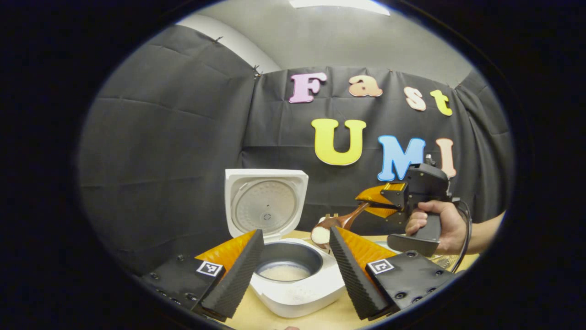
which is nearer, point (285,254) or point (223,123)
Point (285,254)
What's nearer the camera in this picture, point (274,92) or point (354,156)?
Point (354,156)
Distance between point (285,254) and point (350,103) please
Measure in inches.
40.0 in
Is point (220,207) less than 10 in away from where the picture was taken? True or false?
False
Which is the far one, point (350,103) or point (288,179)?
Point (350,103)
